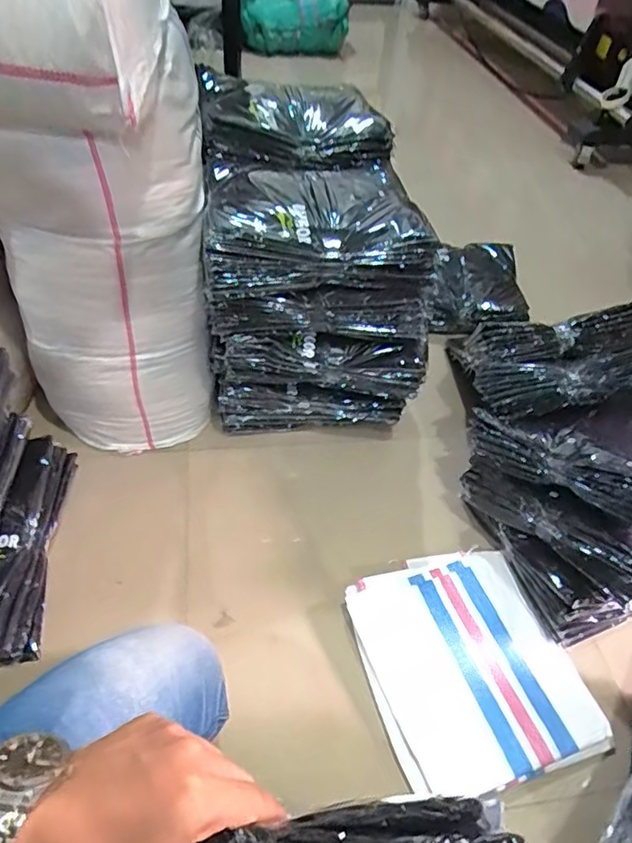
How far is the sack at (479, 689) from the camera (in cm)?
79.7
